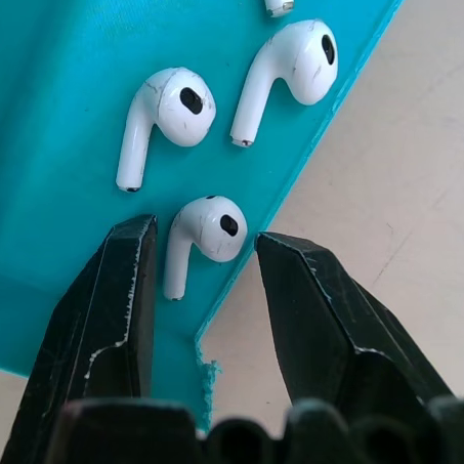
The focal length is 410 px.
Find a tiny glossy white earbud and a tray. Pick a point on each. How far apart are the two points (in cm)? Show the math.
Tiny glossy white earbud: pixel (210, 222), depth ≈ 9.5 cm
Tray: pixel (16, 198), depth ≈ 9.8 cm
Gap in the image plane ≈ 4.7 cm
Depth gap = 9.8 − 9.5 = 0.3 cm
Straight-line distance = √(gap in the image plane² + depth gap²) = √(4.7² + 0.3²) = 4.7 cm
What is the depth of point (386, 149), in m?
0.10
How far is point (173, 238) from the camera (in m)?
0.10
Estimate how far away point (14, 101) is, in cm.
8.5
